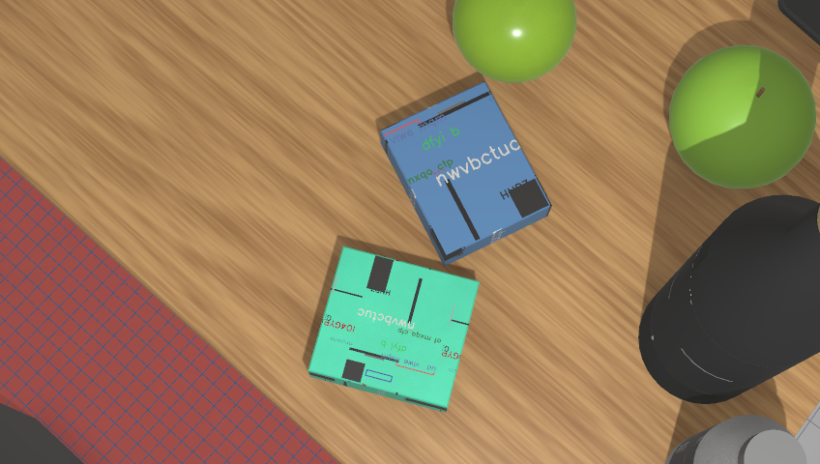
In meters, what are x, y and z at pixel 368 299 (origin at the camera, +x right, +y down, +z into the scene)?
(-0.024, 0.039, 0.806)

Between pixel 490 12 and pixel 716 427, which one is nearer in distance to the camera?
pixel 716 427

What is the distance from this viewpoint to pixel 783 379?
82.5 cm

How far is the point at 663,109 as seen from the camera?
2.837 feet

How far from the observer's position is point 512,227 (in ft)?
2.713

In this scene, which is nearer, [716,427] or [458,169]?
[716,427]

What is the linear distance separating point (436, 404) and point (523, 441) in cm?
6.1

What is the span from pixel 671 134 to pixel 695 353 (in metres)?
0.161

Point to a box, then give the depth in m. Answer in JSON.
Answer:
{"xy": [464, 173], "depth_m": 0.826}

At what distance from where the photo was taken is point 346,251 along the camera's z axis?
2.665 feet

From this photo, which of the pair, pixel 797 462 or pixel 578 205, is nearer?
pixel 797 462

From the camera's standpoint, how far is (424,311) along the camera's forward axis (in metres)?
0.804

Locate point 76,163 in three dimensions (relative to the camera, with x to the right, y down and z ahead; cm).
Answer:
(-20.2, -4.1, 85.3)

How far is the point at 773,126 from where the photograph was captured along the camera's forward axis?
0.785 meters

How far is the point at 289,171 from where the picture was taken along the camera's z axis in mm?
853

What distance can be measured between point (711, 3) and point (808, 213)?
0.335 metres

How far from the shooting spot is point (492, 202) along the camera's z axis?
2.695ft

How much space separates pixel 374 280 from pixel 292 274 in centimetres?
5.8
